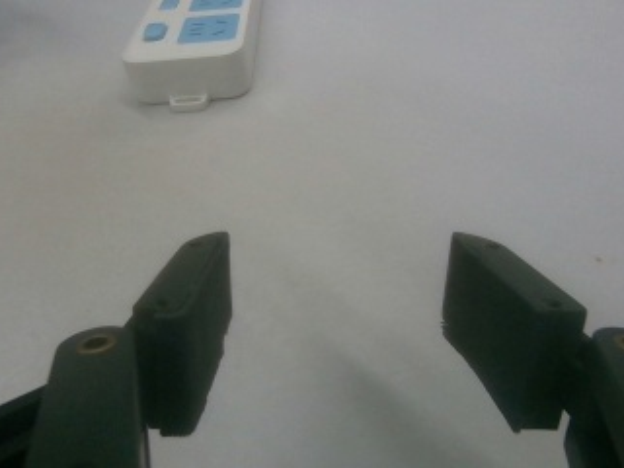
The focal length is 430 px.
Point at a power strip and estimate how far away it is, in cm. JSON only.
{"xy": [188, 55], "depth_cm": 23.3}
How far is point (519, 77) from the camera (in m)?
0.25
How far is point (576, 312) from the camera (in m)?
0.07
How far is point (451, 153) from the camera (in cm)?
21.0
